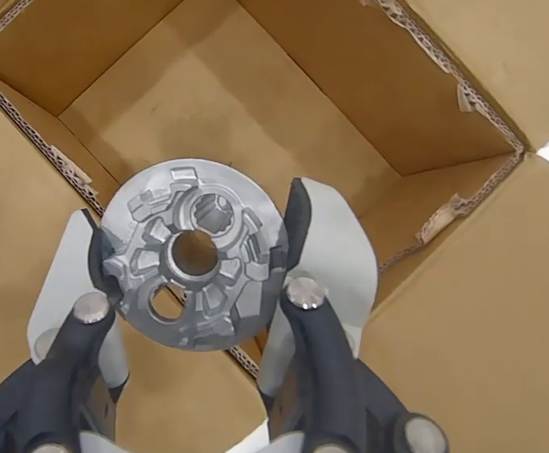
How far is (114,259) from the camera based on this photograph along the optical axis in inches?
4.36

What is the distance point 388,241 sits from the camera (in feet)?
1.00

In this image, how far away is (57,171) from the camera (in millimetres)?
216

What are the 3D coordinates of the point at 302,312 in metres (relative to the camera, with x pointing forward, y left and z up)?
(0.087, -0.005, -0.019)

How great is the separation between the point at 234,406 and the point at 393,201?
0.741 feet

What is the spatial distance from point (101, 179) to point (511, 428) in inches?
12.38

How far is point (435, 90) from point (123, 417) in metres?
0.29

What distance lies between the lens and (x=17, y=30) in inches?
8.89

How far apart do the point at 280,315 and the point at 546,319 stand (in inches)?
8.66

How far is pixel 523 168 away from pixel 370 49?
0.431 ft

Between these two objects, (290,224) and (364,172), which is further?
(364,172)

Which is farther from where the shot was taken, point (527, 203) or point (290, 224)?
point (527, 203)

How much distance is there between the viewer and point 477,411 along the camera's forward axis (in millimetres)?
242

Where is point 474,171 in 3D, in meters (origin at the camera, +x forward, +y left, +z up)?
(0.293, -0.141, 0.037)

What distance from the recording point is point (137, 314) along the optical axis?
0.11 metres

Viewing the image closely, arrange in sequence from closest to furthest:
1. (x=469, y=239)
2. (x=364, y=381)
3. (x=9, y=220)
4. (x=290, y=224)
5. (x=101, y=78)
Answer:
(x=364, y=381) < (x=290, y=224) < (x=9, y=220) < (x=469, y=239) < (x=101, y=78)

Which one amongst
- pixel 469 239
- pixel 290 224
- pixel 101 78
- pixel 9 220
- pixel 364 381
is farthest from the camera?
pixel 101 78

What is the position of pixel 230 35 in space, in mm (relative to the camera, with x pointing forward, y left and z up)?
(381, 45, 194)

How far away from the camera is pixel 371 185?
0.41m

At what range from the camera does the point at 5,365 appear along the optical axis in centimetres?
21.3

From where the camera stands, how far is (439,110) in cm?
29.1
